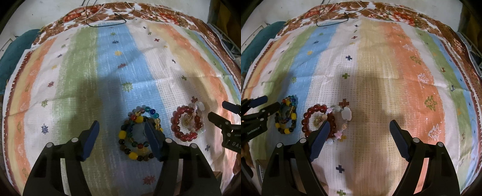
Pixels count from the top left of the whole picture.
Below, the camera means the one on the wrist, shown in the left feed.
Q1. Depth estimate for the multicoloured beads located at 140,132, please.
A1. Maybe 5.6 inches.

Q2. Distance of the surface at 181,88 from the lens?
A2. I'd say 6.8 inches.

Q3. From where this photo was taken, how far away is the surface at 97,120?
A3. Estimated at 5.9 inches.

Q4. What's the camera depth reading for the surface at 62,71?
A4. Close to 7.8 inches.

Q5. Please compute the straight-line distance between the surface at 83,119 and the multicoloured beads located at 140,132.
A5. Looks like 4.0 inches.

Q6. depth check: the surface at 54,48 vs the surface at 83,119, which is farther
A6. The surface at 54,48, I'd say.

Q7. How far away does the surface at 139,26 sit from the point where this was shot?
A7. Roughly 11.8 inches from the viewpoint.

